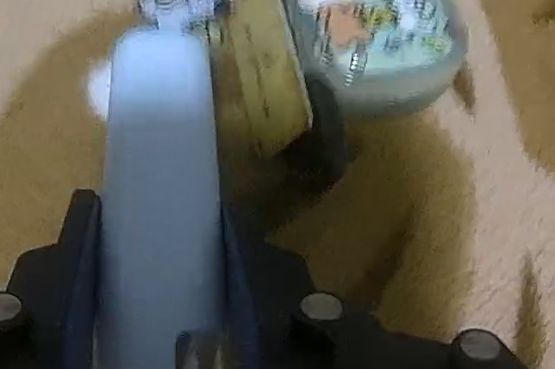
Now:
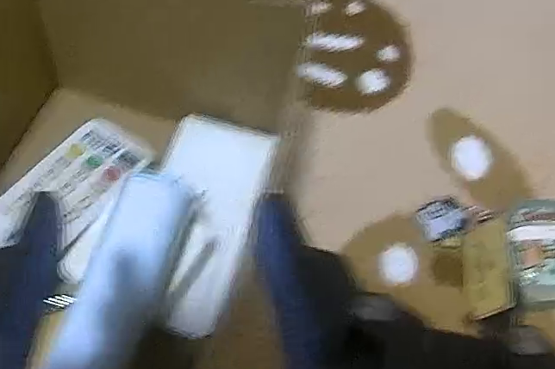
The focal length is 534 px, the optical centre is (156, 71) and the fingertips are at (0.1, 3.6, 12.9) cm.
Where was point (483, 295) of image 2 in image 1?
[268, 109]
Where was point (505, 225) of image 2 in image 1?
out of view
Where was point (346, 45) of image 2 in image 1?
out of view
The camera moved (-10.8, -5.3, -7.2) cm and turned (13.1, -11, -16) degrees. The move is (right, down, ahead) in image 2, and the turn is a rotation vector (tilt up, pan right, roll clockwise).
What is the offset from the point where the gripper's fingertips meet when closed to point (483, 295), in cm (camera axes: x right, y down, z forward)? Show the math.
In image 1: (268, 109)
Lens distortion: too large to triangulate
Estimated depth ≈ 20.7 cm
Right of the camera ≈ 15.9 cm
Down from the camera ≈ 10.9 cm
From the fingertips = (right, down, depth) - fingertips = (15.9, 10.9, 20.7) - (0.1, 3.6, 12.9) = (15.8, 7.3, 7.8) cm
Between the fingers? no
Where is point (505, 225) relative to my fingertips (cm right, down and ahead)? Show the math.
In image 1: out of view, so can't triangulate
Estimated depth ≈ 22.1 cm
Right of the camera ≈ 17.8 cm
Down from the camera ≈ 7.9 cm
From the fingertips = (right, down, depth) - fingertips = (17.8, 7.9, 22.1) - (0.1, 3.6, 12.9) = (17.7, 4.3, 9.2) cm
Between the fingers? no
